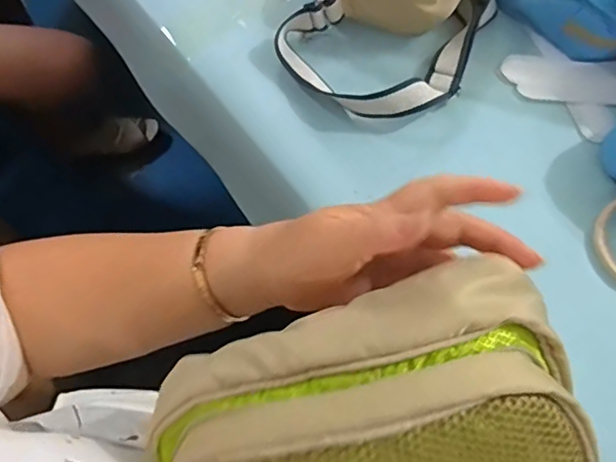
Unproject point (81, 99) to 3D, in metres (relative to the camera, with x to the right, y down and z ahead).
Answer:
(-0.496, -0.291, 1.162)

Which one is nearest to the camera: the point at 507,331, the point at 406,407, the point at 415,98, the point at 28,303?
the point at 406,407

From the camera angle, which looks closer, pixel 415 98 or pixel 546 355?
pixel 546 355

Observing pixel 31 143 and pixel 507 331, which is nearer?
pixel 507 331

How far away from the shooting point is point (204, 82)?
0.554 meters

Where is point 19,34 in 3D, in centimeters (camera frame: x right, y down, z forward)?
(-46.1, -31.5, 84.0)

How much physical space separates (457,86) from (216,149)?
10.72 inches

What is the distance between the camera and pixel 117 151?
127.4 centimetres

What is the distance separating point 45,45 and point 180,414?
801 mm

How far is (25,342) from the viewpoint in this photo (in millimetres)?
355

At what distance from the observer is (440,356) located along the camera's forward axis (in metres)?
0.237

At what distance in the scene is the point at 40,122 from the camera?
3.735ft

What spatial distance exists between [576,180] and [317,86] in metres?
0.264

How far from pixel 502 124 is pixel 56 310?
422 mm

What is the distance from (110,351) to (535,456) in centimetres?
27.6

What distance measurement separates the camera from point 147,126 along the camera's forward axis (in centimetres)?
130.8

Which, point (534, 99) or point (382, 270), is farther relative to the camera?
point (534, 99)

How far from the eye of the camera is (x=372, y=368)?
239mm

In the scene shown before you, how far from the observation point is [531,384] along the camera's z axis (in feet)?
0.746

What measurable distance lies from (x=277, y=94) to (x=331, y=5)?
4.40 inches

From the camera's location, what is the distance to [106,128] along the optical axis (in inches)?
48.59

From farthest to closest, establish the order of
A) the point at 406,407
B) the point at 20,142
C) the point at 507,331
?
the point at 20,142
the point at 507,331
the point at 406,407

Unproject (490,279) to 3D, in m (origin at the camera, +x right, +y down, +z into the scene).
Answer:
(0.091, 0.024, 0.262)
